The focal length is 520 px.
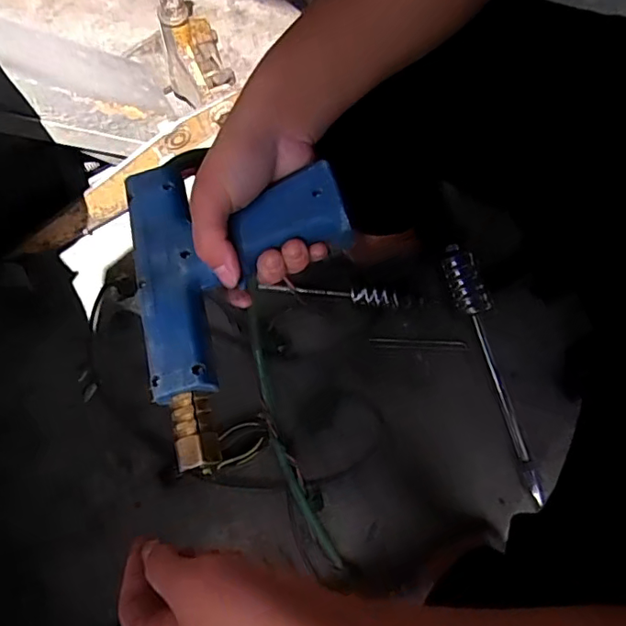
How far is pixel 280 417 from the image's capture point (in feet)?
2.786

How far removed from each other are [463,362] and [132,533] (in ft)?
2.017

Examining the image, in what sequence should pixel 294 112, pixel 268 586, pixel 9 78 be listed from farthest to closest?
pixel 9 78 > pixel 294 112 > pixel 268 586

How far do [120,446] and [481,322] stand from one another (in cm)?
64.3

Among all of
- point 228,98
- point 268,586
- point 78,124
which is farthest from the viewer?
point 228,98

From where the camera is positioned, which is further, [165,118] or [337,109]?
[165,118]

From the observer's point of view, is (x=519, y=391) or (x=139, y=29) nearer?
(x=519, y=391)

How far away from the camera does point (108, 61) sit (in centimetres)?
80.5

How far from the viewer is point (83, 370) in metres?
0.899

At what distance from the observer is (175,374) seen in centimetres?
32.7

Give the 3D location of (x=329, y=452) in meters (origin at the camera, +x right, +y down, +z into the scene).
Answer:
(0.027, 0.223, 0.838)

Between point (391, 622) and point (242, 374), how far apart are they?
0.598 m

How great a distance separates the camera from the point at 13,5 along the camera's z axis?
3.851 ft

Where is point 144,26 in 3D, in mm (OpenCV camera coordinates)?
(-355, -604, 1100)

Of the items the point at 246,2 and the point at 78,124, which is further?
the point at 246,2

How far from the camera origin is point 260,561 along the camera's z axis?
0.839 metres

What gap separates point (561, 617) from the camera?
30.1 cm

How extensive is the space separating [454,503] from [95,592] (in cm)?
58.9

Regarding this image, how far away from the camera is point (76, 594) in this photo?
2.756ft

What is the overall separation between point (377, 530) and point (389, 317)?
338mm

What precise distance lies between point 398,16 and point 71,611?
94.4 centimetres

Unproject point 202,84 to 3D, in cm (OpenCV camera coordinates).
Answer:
(-17.5, -36.0, 82.4)

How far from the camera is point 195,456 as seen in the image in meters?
0.313
